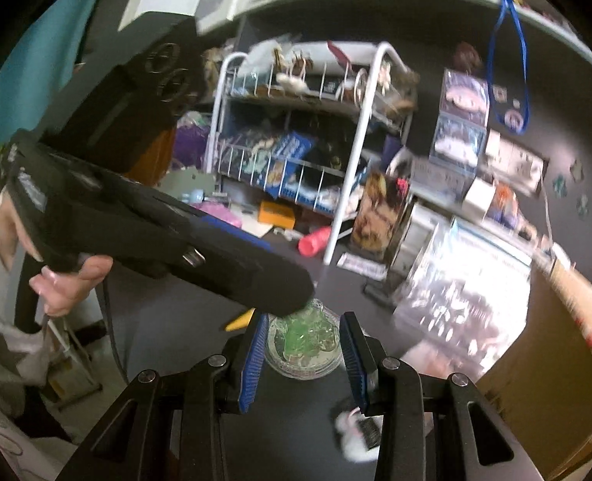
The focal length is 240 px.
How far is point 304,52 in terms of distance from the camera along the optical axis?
30.8cm

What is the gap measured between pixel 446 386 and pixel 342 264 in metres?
0.325

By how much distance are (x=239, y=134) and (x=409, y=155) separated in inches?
14.71

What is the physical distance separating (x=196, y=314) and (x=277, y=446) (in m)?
0.161

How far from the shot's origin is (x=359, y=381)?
6.8cm

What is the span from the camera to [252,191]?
0.516 m

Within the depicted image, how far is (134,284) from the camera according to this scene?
249 mm

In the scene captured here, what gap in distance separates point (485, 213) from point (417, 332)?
198 mm

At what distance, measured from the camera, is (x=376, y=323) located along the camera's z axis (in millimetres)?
271

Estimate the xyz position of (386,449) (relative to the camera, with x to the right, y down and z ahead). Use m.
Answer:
(0.021, 0.049, 0.037)

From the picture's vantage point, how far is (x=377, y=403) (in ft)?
0.191

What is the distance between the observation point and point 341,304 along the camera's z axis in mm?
296

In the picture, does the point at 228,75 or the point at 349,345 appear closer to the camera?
the point at 349,345

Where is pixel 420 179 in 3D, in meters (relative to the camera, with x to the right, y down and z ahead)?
(0.200, -0.102, 0.339)

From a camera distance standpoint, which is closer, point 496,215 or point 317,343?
point 317,343

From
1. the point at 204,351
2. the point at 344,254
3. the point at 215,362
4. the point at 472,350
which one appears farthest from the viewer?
the point at 344,254

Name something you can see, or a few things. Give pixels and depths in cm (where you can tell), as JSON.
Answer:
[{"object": "clear plastic bag", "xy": [467, 298]}, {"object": "cardboard box", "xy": [552, 341]}, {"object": "dark desk", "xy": [293, 437], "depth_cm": 13.7}]

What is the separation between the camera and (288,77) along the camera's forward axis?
0.296 metres
